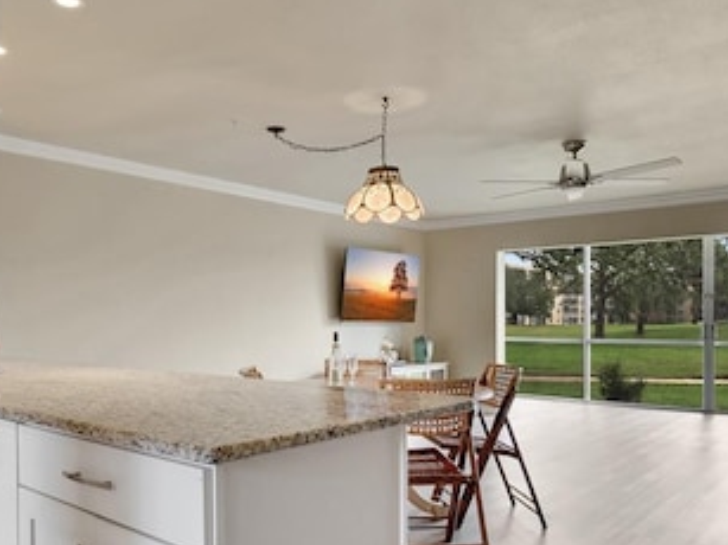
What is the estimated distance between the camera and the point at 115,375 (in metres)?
2.67

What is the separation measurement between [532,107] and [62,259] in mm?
3463

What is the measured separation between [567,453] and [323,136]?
3264 millimetres

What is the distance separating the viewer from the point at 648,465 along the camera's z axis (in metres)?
5.24

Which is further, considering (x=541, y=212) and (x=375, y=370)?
(x=541, y=212)

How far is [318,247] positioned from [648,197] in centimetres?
360

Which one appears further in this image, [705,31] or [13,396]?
[705,31]

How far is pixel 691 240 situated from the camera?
803 centimetres

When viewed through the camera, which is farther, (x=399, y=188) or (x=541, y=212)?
(x=541, y=212)

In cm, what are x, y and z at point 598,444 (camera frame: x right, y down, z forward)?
(199, 152, 604)

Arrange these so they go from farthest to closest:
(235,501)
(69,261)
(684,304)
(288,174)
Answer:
(684,304)
(288,174)
(69,261)
(235,501)

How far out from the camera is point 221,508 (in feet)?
3.97

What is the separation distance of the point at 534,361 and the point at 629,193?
275 cm

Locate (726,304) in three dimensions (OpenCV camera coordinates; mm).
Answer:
(3857, 390, 7863)

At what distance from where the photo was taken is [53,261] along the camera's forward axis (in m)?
4.74

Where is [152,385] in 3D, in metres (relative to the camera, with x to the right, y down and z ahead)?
(-0.78, 0.42, 2.32)

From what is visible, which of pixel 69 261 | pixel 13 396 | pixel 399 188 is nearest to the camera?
pixel 13 396

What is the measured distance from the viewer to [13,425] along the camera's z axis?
1668mm

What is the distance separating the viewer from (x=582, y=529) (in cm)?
369

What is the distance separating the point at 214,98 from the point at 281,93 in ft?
1.33

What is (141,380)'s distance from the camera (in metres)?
2.47

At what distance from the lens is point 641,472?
5.01 metres

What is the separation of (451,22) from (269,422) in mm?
2194
